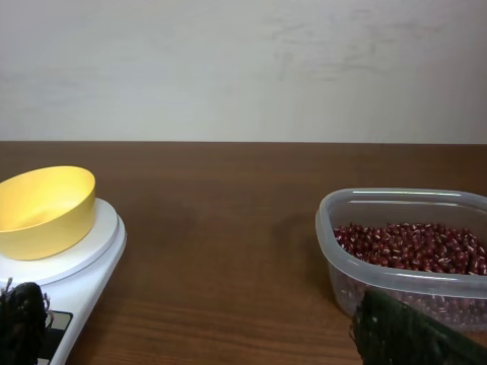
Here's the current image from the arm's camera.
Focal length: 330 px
- the scale @ (80,266) left or right of hand: left
- the bowl @ (36,211) distance (gripper tips): 34 centimeters
- lateral correction for the tub @ (411,193): right
